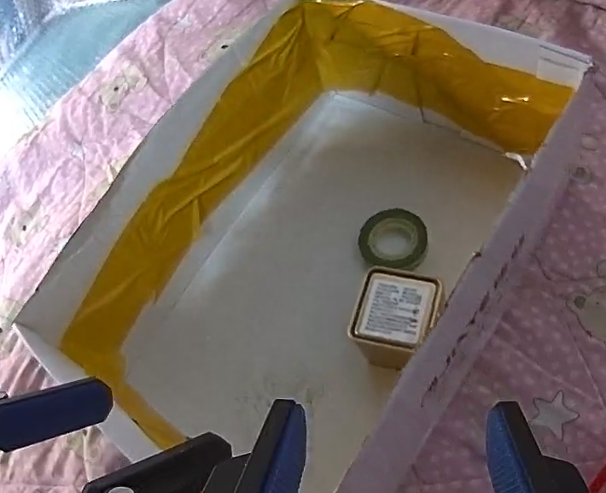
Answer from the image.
Q1. For the spot at (x=433, y=131) and the spot at (x=143, y=192), how much farther from the camera is the first? Measure in m. Digits only.
A1. 0.060

Q2. Work out how far the spot at (x=486, y=278) is from the camera's viewpoint. Measure in m. Digits only.
A2. 0.232

Q3. Say which is more distant from the camera: the spot at (x=381, y=375) or the spot at (x=195, y=472).
A3. spot at (x=381, y=375)

Q4. Depth to the spot at (x=549, y=122), please. Measure in m. Digits only.
A4. 0.310

Q5. Tell me the distance from the viewpoint to the spot at (x=346, y=30). Measure in m. Digits only.
A5. 0.365

Q6. Taking depth into account, what's the distance between the spot at (x=381, y=375) and the spot at (x=143, y=192)? Measure in m. Digits only.
A6. 0.197

Q7. Please estimate how far the spot at (x=346, y=30) lies from the spot at (x=195, y=472). Measure in m. Digits only.
A7. 0.322

